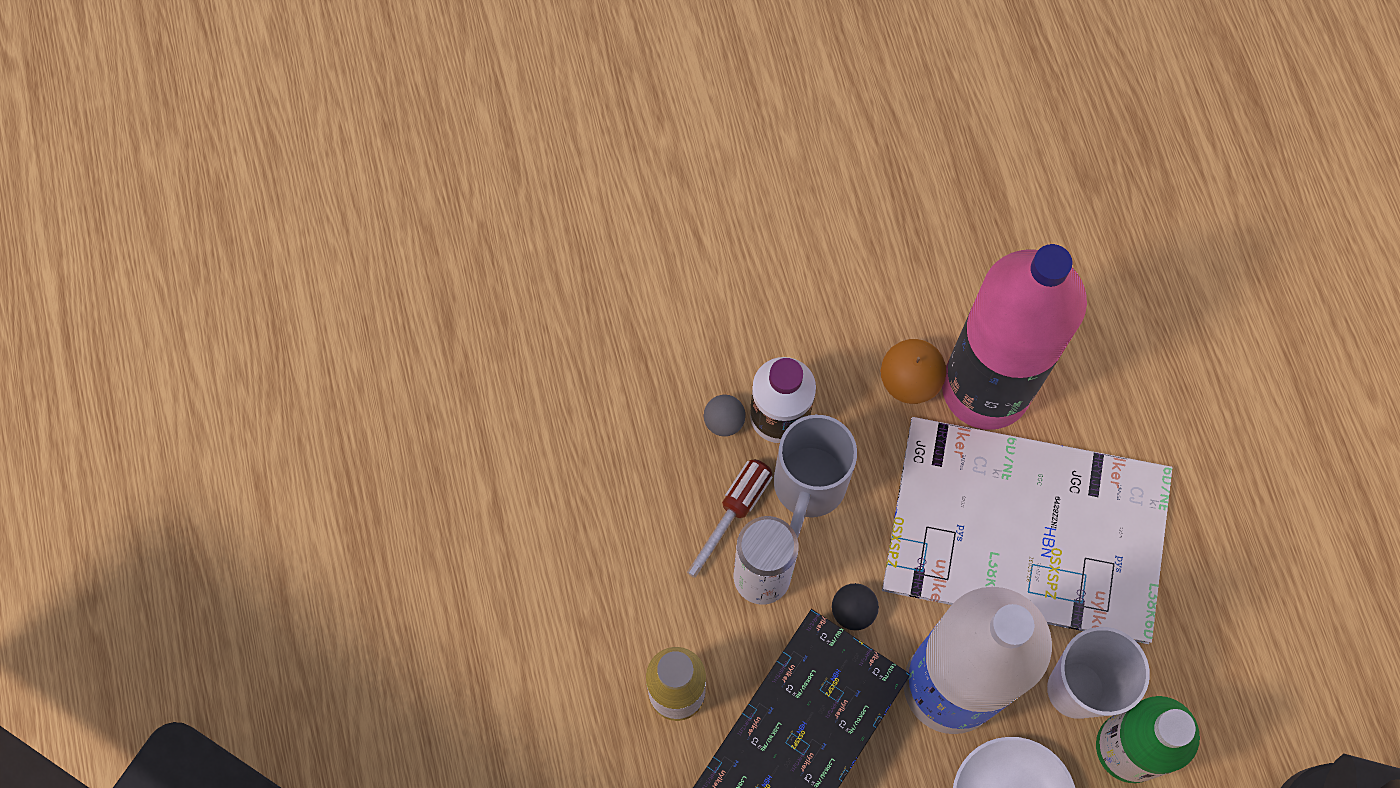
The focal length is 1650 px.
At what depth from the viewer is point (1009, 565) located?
1532mm

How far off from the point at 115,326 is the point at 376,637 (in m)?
0.410

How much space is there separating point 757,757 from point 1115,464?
1.460 feet

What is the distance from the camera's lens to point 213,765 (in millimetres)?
1474

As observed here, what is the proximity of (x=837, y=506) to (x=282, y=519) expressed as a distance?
20.58 inches

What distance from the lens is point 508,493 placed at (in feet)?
5.128

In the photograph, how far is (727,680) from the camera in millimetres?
1509

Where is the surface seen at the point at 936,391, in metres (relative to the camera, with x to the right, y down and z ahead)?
(0.223, -0.002, 1.558)

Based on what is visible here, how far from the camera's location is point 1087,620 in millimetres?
1516

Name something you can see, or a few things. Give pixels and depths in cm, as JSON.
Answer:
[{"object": "can", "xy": [765, 559], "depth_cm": 140.7}, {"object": "ball", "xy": [724, 415], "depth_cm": 154.7}]

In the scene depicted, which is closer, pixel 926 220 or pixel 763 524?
pixel 763 524

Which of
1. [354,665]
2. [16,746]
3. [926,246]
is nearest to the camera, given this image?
[16,746]

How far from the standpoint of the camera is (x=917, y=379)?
1.543 meters

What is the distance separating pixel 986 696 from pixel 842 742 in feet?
0.639

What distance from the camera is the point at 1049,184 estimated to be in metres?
1.664

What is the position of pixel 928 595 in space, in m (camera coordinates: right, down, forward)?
(0.211, 0.186, 1.523)

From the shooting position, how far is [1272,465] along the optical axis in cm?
157.3

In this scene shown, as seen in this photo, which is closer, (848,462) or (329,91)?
(848,462)
